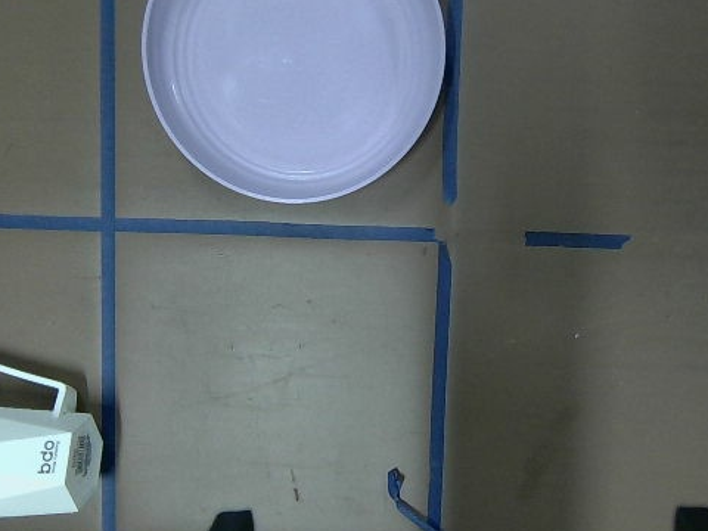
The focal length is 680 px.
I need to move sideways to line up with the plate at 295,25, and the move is 95 millimeters to the left.
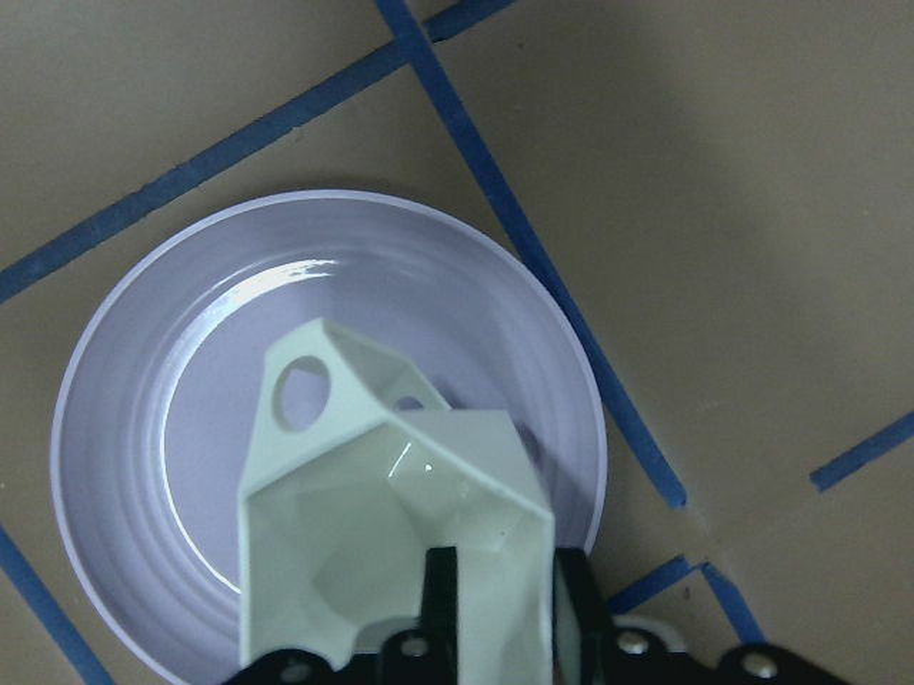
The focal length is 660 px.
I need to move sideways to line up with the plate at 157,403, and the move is 127 millimeters to the left.
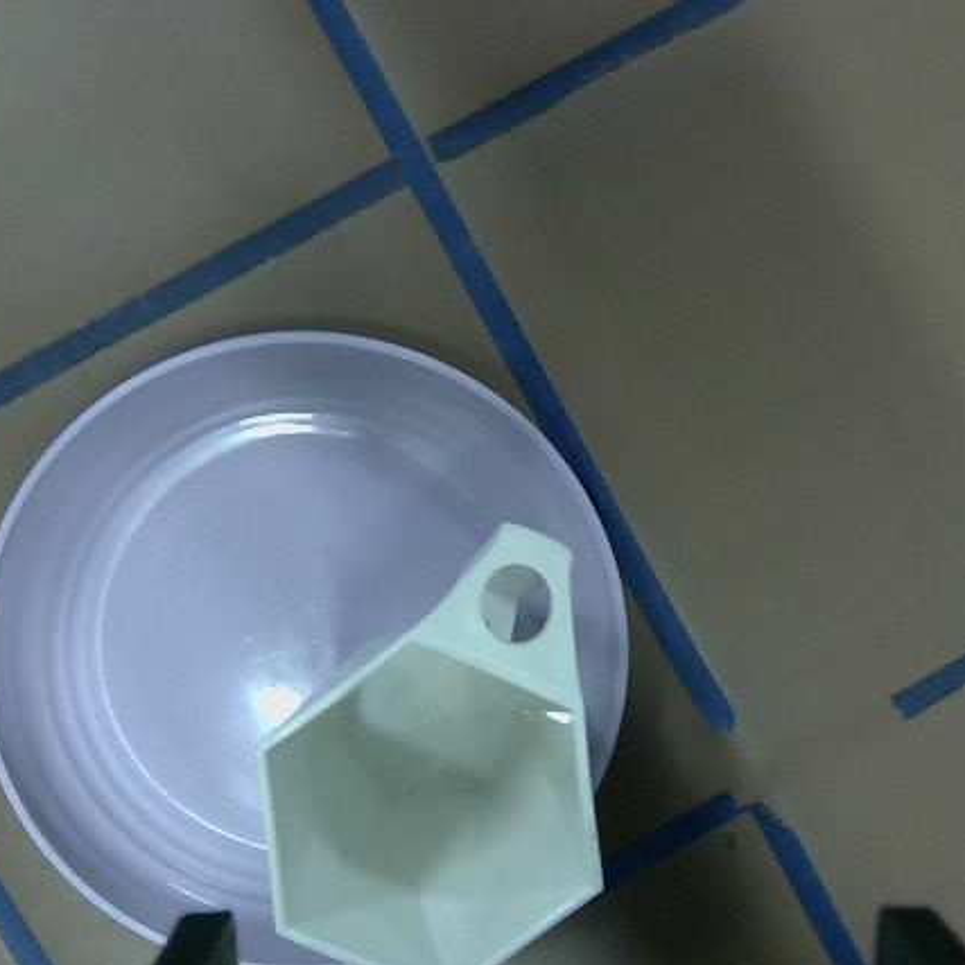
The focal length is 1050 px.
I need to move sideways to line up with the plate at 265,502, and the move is 82 millimeters to the left.
